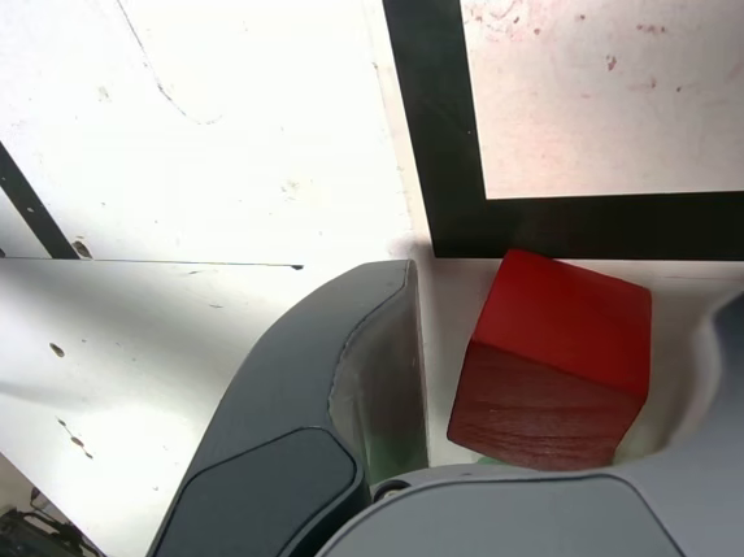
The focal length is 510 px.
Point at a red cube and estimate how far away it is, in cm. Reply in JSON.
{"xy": [552, 390], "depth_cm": 11.2}
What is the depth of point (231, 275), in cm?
19.2
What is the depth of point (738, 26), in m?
0.095
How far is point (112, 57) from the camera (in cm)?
15.1
